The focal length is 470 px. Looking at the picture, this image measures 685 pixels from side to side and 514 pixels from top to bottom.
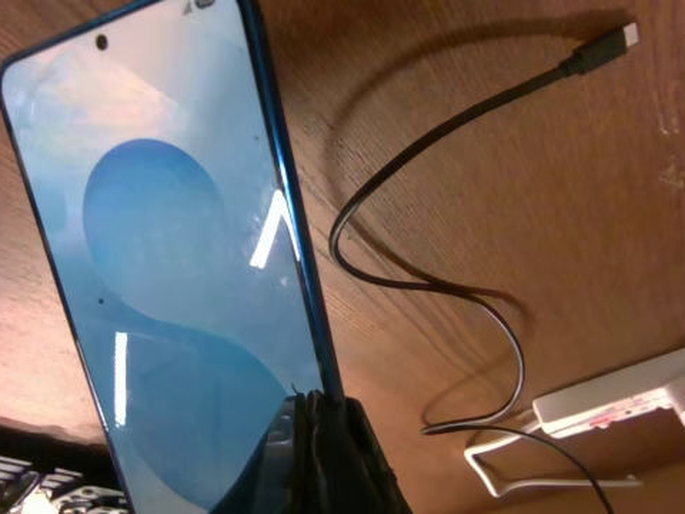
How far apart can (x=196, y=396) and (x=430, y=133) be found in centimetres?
14.6

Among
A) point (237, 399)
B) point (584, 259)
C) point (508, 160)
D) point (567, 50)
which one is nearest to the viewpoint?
point (237, 399)

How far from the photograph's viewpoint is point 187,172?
0.102 meters

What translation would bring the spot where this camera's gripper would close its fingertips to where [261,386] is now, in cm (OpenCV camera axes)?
(-1.4, -0.2, 1.8)

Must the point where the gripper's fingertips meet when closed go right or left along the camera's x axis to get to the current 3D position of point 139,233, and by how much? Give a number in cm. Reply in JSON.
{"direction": "left", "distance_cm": 4.4}

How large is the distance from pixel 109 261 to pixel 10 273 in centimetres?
16.0

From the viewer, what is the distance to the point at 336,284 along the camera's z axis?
0.274 m

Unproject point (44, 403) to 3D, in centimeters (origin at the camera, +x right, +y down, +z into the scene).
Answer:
(-22.4, 11.0, 33.3)

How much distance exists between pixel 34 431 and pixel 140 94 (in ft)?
1.266

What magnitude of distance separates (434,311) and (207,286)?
0.721 feet

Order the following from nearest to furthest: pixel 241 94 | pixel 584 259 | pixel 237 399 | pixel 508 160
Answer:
1. pixel 241 94
2. pixel 237 399
3. pixel 508 160
4. pixel 584 259

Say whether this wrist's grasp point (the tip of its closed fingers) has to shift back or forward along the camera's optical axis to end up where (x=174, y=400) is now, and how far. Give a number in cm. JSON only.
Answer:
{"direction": "forward", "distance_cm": 2.8}

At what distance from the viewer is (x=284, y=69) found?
0.570 feet

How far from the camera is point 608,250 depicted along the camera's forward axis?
285 mm

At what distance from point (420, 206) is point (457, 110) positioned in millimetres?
53

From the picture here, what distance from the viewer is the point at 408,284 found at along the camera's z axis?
0.924 ft

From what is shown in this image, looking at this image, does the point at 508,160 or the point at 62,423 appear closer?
the point at 508,160

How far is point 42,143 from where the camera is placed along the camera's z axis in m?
0.108

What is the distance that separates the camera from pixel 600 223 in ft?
0.868

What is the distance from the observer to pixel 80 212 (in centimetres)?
11.3

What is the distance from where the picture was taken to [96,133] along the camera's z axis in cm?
10.4

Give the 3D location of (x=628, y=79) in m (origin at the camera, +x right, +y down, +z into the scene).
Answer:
(0.119, -0.074, 0.199)

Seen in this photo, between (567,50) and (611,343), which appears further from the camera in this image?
(611,343)

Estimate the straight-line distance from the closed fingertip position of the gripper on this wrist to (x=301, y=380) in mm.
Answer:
14

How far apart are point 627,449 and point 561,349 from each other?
1.127ft

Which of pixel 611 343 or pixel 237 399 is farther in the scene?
pixel 611 343

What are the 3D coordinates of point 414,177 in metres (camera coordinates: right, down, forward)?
(0.034, -0.037, 0.222)
